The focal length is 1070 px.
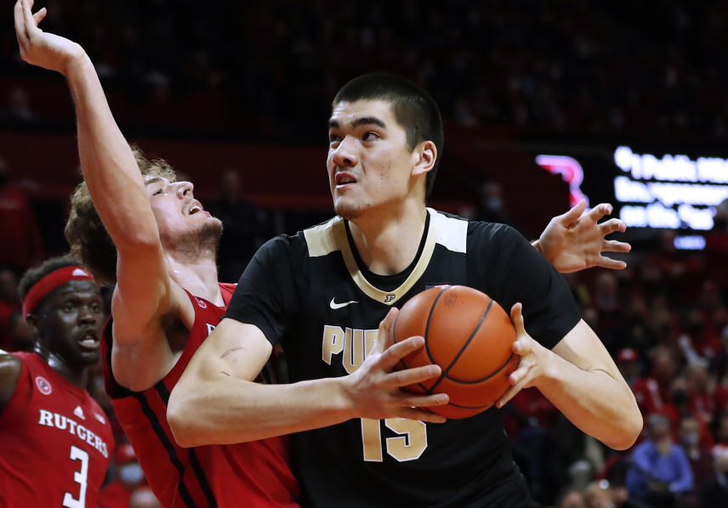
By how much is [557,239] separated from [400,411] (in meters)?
1.53

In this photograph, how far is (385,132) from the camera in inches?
132

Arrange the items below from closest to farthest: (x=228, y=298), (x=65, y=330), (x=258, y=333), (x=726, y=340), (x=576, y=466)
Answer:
(x=258, y=333), (x=228, y=298), (x=65, y=330), (x=576, y=466), (x=726, y=340)

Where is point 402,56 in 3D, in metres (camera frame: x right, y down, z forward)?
(0.64, -3.25, 17.49)

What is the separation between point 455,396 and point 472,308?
233mm

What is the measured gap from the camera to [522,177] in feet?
52.2

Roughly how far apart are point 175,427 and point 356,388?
1.97ft

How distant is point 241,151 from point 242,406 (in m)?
11.5

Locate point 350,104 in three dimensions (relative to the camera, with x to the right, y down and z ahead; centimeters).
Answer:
(-4, -47, 336)

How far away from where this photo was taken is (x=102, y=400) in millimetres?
9106

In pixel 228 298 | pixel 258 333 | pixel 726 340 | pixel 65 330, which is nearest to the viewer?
pixel 258 333

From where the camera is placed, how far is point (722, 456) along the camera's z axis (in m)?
9.99

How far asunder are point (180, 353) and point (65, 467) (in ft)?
4.08

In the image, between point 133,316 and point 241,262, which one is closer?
point 133,316

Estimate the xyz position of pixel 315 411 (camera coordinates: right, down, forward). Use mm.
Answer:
(-128, 413, 2790)

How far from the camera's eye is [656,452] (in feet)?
34.6

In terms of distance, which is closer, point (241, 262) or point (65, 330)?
point (65, 330)

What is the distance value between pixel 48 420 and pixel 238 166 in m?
9.69

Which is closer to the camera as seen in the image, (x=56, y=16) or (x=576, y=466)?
(x=576, y=466)

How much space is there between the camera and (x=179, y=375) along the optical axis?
354 centimetres

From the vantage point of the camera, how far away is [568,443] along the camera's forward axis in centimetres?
1008

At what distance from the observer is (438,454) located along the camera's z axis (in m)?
3.23

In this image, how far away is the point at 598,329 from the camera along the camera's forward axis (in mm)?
13024
